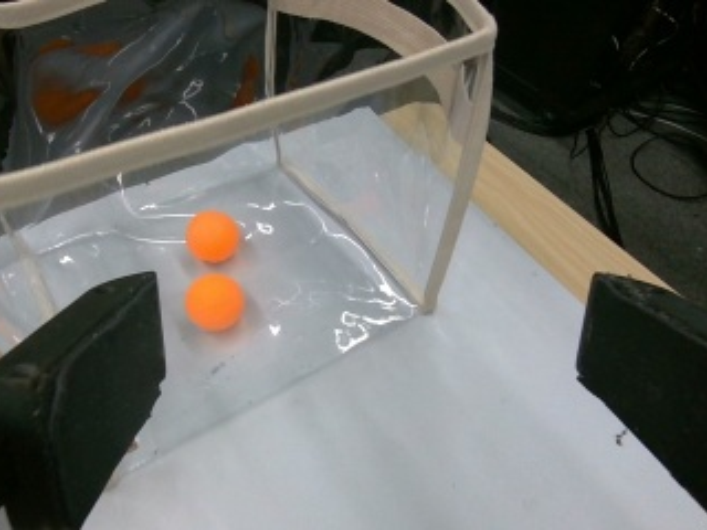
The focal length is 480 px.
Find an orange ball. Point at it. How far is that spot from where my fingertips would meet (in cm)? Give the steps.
Where the fingertips would meet: at (368, 292), depth ≈ 11.2 cm
Orange ball: at (215, 294), depth ≈ 34.4 cm
Forward = object depth - fingertip depth = 34.4 - 11.2 = 23.2 cm
Right of the fingertips ≈ -9.1 cm
Down from the fingertips ≈ 1.5 cm
Total distance = sqrt(forward^2 + right^2 + down^2) = sqrt(23.2^2 + (-9.1)^2 + 1.5^2) = 25.0 cm
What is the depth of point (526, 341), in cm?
35.1
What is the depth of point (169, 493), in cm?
28.1
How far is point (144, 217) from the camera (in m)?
0.407
